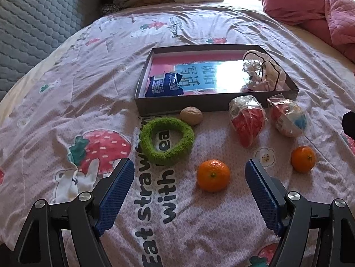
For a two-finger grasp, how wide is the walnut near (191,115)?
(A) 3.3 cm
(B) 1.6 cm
A
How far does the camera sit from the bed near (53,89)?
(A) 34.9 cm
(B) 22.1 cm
A
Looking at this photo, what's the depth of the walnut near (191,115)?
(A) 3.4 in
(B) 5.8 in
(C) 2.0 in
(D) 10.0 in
D
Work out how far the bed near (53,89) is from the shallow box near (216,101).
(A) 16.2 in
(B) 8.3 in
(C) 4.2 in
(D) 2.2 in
A
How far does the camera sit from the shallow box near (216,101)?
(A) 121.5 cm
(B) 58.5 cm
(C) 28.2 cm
C
